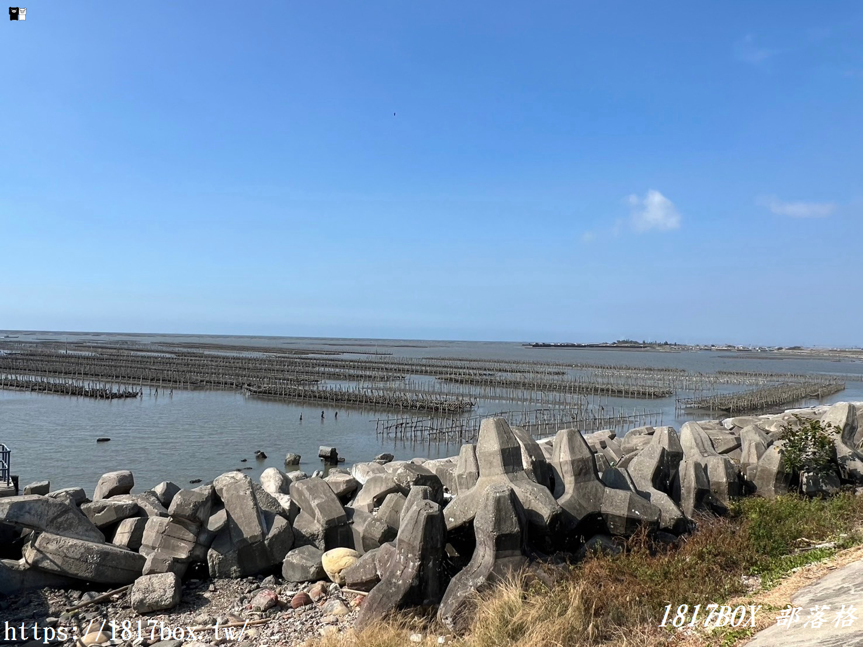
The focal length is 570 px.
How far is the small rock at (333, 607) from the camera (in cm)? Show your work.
Opposite edges: (320, 608), (349, 608)
Real span ≈ 32.6 cm
Span in pixels = 349 - 320 = 29 px
Distance from the camera = focal length * real span / span in pixels = 570 * 32.6 / 29 = 640.8 cm
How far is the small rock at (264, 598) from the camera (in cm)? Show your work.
Opposite edges: (251, 600), (278, 600)
Real span ≈ 32.4 cm
Span in pixels = 278 - 251 = 27 px
Distance from the camera = focal length * real span / span in pixels = 570 * 32.4 / 27 = 684.0 cm
